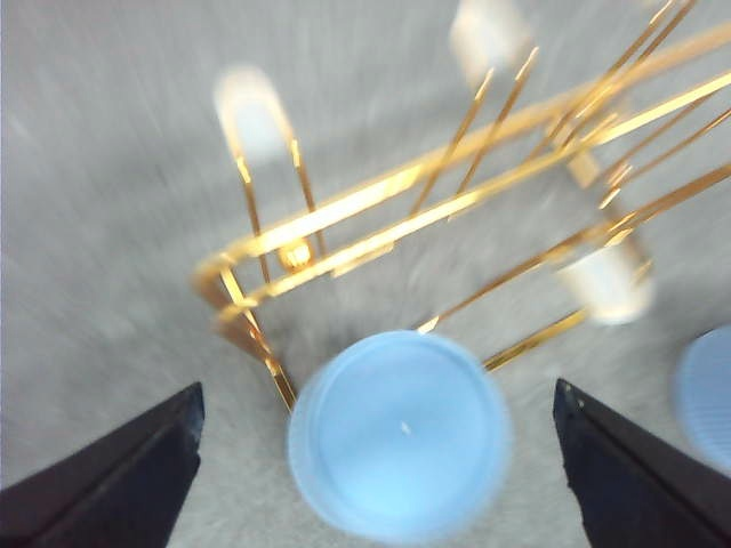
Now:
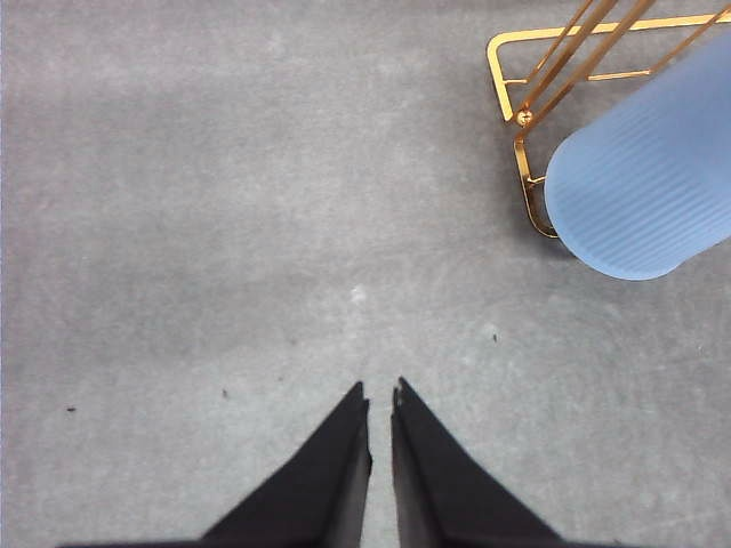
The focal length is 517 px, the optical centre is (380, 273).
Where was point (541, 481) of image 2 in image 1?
out of view
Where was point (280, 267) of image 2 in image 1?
out of view
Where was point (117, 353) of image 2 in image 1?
out of view
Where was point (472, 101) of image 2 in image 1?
[217, 331]
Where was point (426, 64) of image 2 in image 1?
[157, 307]
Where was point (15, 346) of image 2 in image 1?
out of view
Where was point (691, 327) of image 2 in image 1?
[505, 504]
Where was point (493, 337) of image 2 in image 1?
out of view
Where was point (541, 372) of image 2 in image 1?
out of view
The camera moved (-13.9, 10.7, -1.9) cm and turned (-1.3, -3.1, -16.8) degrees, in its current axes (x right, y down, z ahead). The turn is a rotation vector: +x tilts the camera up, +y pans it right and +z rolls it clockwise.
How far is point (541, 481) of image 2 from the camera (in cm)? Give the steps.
In image 1: out of view, so can't triangulate
Estimated depth ~ 28.0 cm
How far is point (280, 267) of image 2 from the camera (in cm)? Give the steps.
In image 1: out of view, so can't triangulate
Estimated depth ~ 28.5 cm
